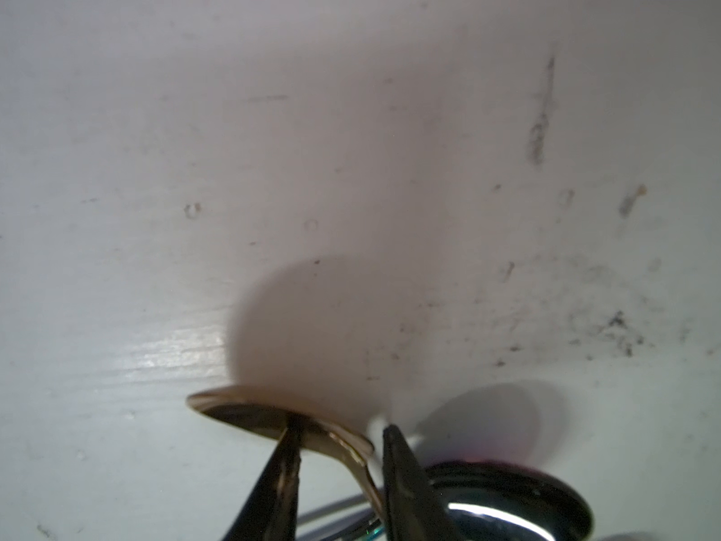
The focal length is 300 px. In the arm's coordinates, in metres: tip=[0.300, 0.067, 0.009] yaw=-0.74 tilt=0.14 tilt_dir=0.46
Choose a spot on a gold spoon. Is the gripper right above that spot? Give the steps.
Gold spoon: pixel (241, 411)
Spot straight below the gripper: (336, 442)
Error right in the picture ≈ -0.028 m
Error up in the picture ≈ 0.013 m
Picture right, in the arm's axes = (cos(yaw), sin(yaw)) = (cos(-0.74), sin(-0.74)) = (0.738, -0.674)
Picture up, in the arm's axes = (-sin(yaw), cos(yaw)) = (0.674, 0.738)
Move = error right * picture right + error up * picture up = -0.028 * (0.738, -0.674) + 0.013 * (0.674, 0.738) = (-0.012, 0.028) m
Target = tip + move = (0.300, 0.067) + (-0.012, 0.028) = (0.288, 0.095) m
Distance to move = sqrt((-0.012)^2 + 0.028^2) = 0.030 m
Lined up (within 0.02 m)? 0.030 >= 0.02, so no
